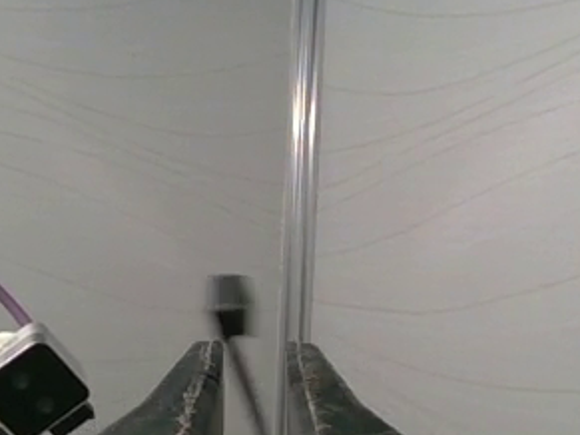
How far is the surface at (230,132) to the surface at (230,410) in inches? Just the number.
14.3

At what distance from the camera does the surface at (393,316) appear in inches? Just the number.
36.0

What's the z-distance of the surface at (559,162) from the camera in inches? Just the number.
30.1

Work out how far the surface at (288,336) is from the camera's viewpoint. (Unit: inches) Just the number.
41.1

What depth would a depth sensor at the camera report for the surface at (220,254) in inches? Just the number.
39.2

For this image, determine the depth of the surface at (331,210). (Unit: inches) Just the number.
39.7

how far is the surface at (559,162) from the surface at (331,210) in real life
(Unit: inches) Just the number.
12.7

